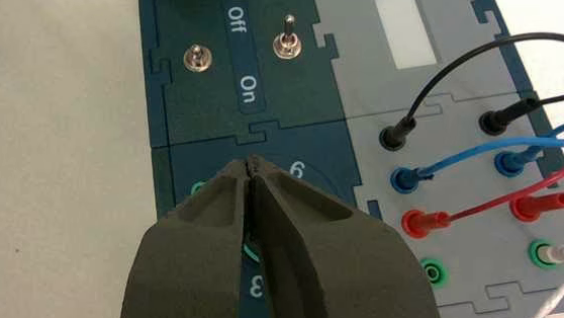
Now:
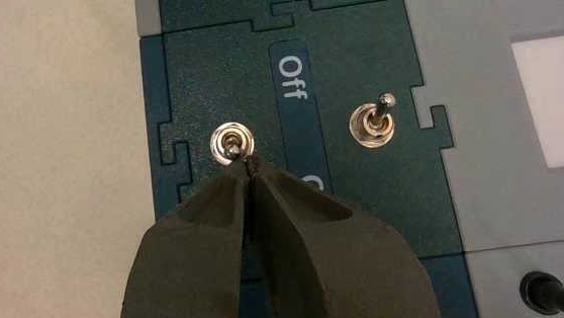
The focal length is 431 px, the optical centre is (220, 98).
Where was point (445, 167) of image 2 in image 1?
[333, 69]
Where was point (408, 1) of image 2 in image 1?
out of view
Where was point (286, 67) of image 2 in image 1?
[233, 13]
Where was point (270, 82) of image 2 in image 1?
[222, 22]
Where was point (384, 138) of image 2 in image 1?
[294, 52]
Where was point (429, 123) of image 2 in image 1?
[322, 44]
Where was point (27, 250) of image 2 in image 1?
[44, 177]
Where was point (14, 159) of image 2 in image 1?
[36, 111]
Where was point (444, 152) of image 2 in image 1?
[332, 61]
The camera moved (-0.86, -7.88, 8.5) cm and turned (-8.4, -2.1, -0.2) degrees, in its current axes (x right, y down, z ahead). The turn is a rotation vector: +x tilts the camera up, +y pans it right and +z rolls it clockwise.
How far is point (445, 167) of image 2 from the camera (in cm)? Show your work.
Match in image 1: (333, 69)
Lens distortion: small
Corrected for the turn = (333, 69) rotated by (8.4, 2.1, 0.2) degrees = (353, 4)
Disparity in y = 4 - 167 = -163 px
Pixels from centre = 4 - 98 = -94 px
Depth = (focal length * move down - pixels from centre * move ahead) / disparity = (431 * (-7.88) - (-94) * 8.5) / (-163) = (-3396.28 - (-799)) / (-163) = -2597.28 / (-163) = 15.9 cm
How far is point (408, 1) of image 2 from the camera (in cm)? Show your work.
Match in image 1: out of view, so can't triangulate
Depth by eye ~ 17.5 cm
